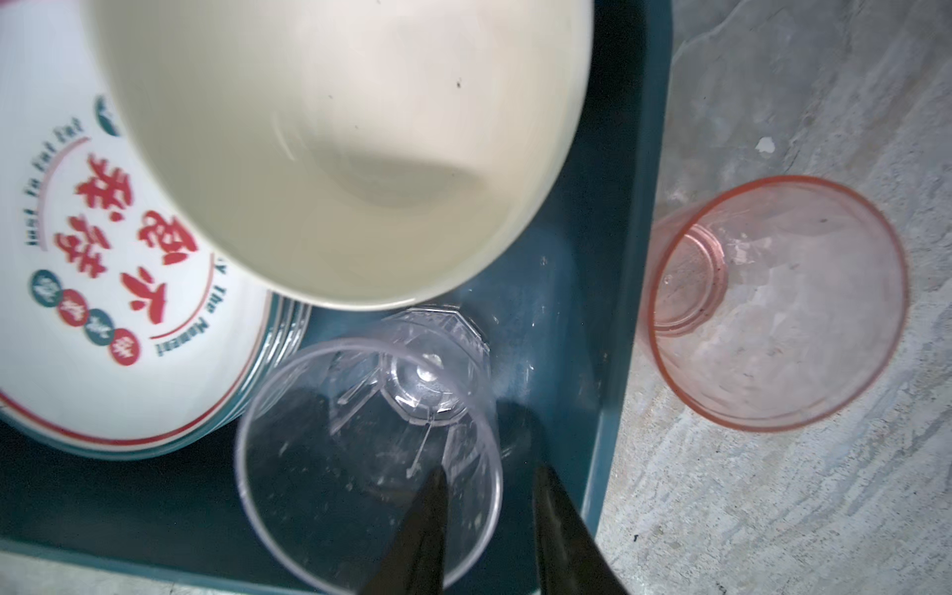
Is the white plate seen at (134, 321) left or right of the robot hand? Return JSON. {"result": "left"}
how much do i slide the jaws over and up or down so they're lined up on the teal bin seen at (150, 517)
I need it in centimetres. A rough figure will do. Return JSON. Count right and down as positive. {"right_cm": -16, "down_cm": 7}
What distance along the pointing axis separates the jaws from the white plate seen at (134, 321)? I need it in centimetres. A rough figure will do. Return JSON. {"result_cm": 9}
